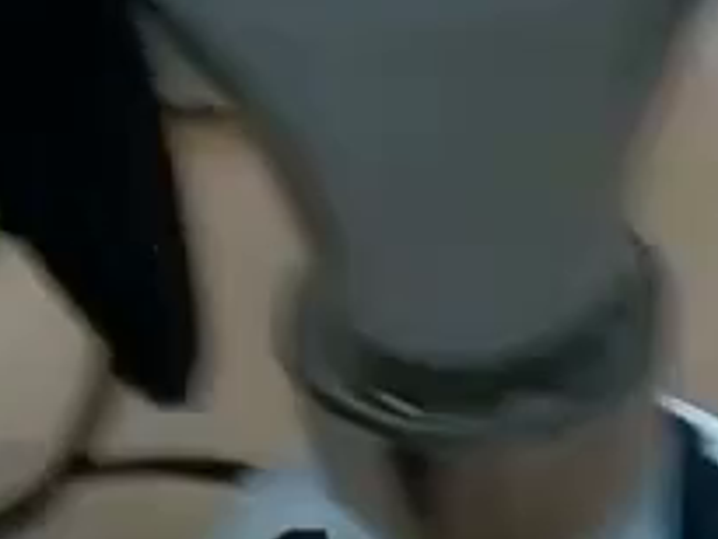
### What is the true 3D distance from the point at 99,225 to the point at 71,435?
Around 5.9 in.

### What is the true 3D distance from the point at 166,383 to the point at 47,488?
Around 5.1 in.

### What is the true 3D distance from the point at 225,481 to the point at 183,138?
Around 4.6 in.

